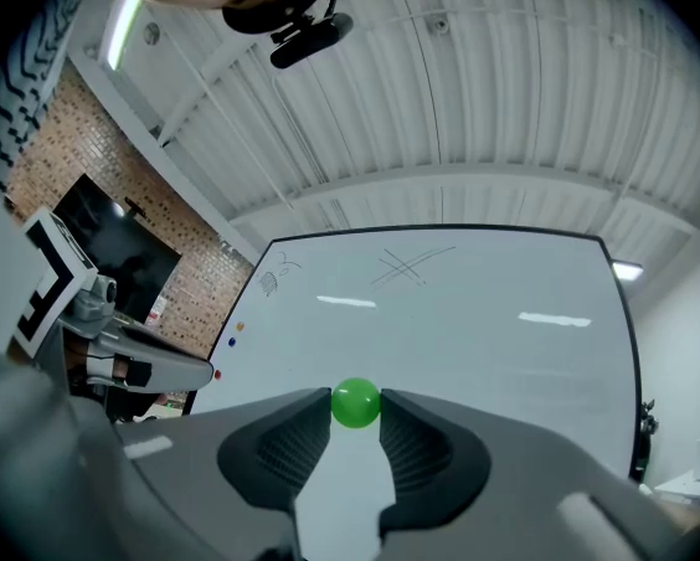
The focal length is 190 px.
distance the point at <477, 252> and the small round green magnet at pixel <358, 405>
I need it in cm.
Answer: 44.0
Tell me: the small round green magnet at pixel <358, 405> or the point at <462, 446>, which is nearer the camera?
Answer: point at <462, 446>
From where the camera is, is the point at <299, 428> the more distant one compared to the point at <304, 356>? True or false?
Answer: false
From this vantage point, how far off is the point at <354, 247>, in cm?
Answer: 55.4
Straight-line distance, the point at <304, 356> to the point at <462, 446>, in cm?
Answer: 42.0
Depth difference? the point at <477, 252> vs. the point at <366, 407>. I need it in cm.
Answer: 29.3
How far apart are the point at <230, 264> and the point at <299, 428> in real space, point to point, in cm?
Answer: 256.9
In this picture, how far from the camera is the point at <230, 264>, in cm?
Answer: 215.2
